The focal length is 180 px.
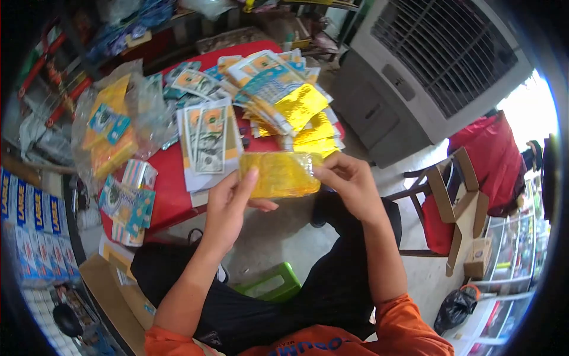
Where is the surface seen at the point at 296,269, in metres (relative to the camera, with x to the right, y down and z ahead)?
(0.084, 0.409, 0.755)

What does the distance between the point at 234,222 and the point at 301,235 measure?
627mm

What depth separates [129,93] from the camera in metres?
0.299

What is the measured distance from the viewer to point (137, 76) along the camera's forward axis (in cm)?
30.6

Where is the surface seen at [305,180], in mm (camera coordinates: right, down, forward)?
(41, 3, 278)

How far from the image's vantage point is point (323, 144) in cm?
36.6

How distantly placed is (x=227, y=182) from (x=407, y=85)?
69.7 cm

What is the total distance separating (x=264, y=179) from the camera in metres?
0.271

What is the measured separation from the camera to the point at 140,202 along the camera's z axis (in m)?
0.228

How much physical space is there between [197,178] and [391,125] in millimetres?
778

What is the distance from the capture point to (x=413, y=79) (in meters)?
0.452

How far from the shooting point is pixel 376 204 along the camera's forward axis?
0.252 m

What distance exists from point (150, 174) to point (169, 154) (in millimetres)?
76

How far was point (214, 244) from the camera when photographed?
231mm

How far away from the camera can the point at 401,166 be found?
1.029 meters

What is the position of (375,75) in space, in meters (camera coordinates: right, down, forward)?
(0.408, -0.435, 0.597)
